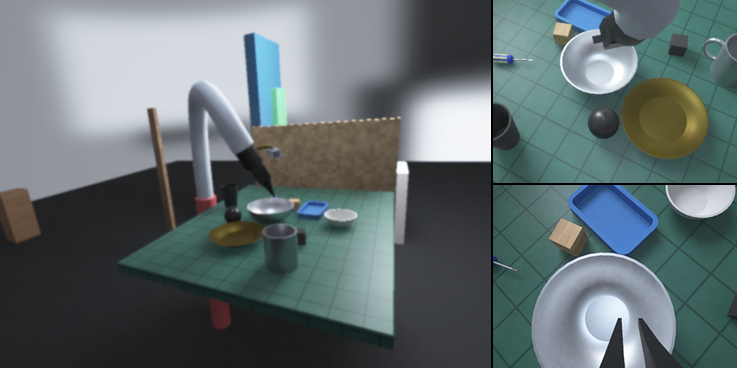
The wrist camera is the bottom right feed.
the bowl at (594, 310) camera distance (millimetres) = 215
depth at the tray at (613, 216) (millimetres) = 243
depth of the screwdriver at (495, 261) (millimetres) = 232
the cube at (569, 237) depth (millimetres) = 205
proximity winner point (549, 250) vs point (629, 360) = point (629, 360)
